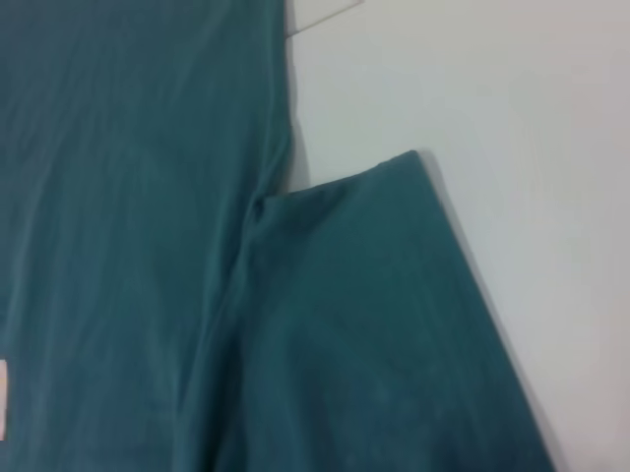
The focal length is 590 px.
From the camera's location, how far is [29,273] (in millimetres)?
350

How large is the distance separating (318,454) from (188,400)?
2.48 inches

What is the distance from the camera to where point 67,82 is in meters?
0.41

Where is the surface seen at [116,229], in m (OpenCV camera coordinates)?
(-0.113, -0.004, 0.331)

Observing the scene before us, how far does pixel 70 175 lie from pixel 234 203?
13.5 centimetres

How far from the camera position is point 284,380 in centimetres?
24.7

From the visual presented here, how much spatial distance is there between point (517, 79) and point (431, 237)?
0.08 metres

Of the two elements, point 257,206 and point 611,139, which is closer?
point 611,139

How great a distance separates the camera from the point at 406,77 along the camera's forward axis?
0.29 metres

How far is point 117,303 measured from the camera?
0.31 metres

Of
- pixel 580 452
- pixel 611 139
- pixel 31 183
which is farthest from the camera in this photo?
pixel 31 183

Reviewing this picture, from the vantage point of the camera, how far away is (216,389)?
0.837 feet

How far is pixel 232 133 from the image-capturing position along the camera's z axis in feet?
1.05

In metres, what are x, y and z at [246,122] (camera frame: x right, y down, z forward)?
(-0.040, -0.062, 0.319)

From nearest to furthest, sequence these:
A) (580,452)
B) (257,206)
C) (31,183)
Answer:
1. (580,452)
2. (257,206)
3. (31,183)

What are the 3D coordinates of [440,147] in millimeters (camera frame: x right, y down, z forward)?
(52, -39, 262)

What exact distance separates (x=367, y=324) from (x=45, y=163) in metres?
0.26

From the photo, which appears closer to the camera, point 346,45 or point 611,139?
point 611,139

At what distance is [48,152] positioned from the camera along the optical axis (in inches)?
15.36

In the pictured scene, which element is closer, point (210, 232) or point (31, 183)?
point (210, 232)

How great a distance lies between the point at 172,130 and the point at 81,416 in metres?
0.16

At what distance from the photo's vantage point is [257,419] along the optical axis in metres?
0.24

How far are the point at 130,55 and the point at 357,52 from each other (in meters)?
0.17
